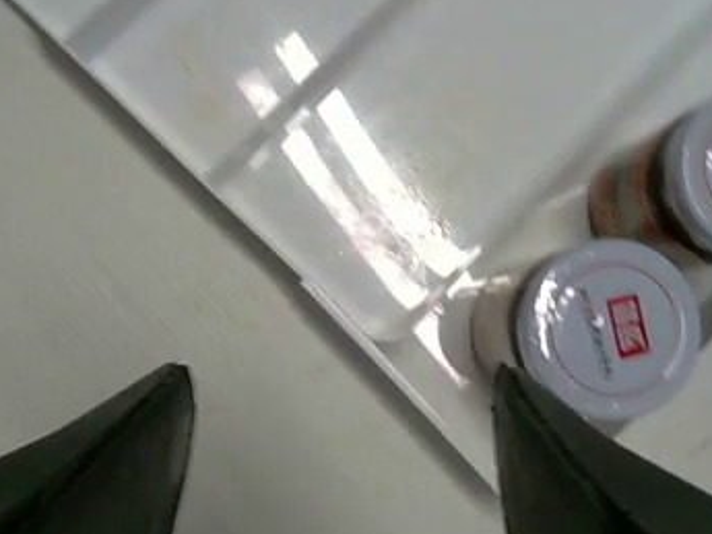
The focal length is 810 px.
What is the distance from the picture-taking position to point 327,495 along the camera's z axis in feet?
1.161

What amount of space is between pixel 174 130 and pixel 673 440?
0.872ft

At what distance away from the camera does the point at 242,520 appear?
0.351 meters

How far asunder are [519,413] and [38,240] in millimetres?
288

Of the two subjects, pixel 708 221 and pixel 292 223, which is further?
pixel 292 223

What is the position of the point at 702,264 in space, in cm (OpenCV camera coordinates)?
(13.4, -0.1, 30.8)

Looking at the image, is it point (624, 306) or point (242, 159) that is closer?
point (624, 306)

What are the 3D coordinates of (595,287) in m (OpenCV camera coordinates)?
(0.080, 0.007, 0.270)

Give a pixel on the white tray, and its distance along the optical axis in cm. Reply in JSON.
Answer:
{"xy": [335, 58], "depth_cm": 36.7}

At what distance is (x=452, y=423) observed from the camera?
0.358 metres

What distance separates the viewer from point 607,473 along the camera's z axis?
3.65 inches

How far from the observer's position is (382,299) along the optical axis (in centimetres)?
35.9

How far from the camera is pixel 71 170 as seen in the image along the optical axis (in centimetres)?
36.0

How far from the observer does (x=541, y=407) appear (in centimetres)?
12.0

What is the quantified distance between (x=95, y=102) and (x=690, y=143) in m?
0.248

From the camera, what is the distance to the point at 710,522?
0.078 m

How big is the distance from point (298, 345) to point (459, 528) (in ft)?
0.358
